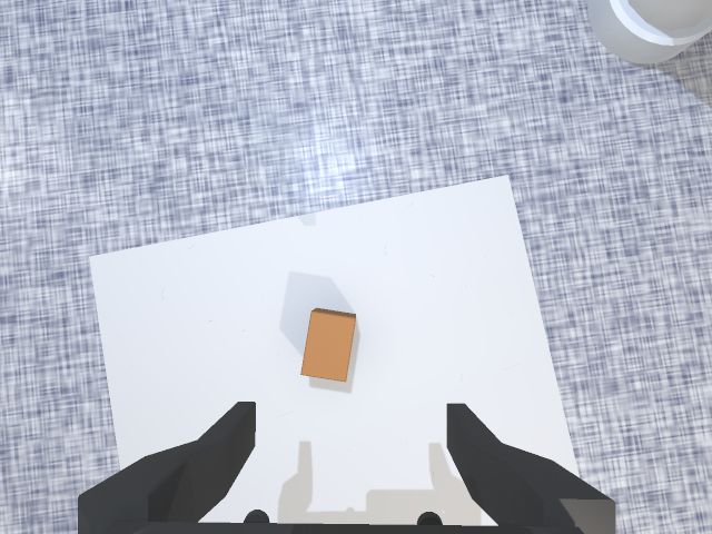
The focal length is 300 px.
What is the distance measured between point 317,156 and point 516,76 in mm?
171

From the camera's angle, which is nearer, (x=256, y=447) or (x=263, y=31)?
(x=256, y=447)

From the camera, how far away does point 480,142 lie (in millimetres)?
231

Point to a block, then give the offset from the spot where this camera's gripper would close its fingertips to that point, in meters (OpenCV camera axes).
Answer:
(328, 344), offset (-0.016, -0.011, 0.076)

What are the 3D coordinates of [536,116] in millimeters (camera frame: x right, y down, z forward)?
(142, -119, 233)

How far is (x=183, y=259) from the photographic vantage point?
223 millimetres

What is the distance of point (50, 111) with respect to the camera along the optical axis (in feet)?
0.755

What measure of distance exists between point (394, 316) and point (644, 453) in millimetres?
210

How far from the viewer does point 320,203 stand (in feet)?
0.746

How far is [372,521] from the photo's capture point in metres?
0.212

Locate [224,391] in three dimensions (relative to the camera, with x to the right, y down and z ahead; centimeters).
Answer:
(-9.7, 9.1, 21.7)

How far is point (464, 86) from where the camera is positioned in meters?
0.234

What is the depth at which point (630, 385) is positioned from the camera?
220 mm

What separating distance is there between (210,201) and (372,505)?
25.4cm

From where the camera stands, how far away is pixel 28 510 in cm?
21.2

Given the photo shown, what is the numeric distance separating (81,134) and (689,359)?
1.623 feet
